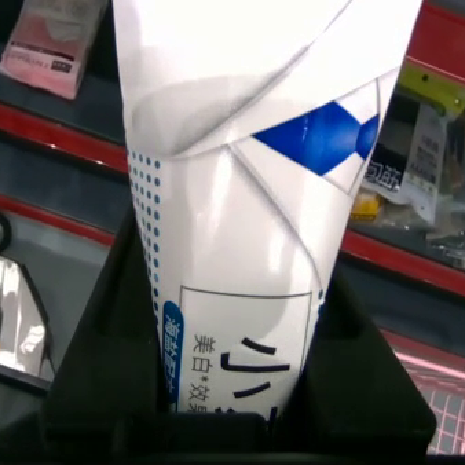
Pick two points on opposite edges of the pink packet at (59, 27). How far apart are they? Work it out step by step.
True span ≈ 11.5 cm
Edge pixels: (20, 13), (93, 40)
Span in the image = √((93 - 20)² + (40 - 13)²) = 78 px
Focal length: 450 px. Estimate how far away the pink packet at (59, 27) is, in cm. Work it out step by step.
Distance = focal length × true span / span in the image = 450 × 11.5 / 78 = 66.3 cm
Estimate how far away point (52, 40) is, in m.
0.67
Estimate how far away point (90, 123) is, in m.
0.68
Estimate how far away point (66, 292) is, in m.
1.10
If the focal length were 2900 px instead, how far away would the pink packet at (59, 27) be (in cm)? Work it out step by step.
Distance = focal length × true span / span in the image = 2900 × 11.5 / 78 = 427.6 cm
